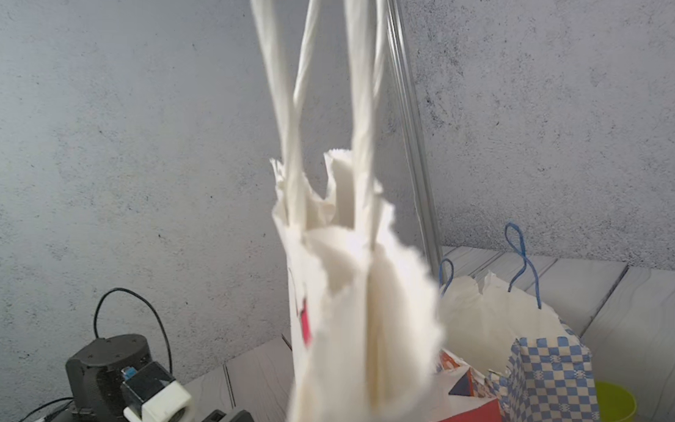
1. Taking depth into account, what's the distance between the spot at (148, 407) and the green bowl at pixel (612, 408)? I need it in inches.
Looks like 27.2 inches.
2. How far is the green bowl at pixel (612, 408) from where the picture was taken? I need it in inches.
I'd say 24.2 inches.
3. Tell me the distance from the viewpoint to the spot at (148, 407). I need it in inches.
The spot at (148, 407) sits about 12.2 inches away.
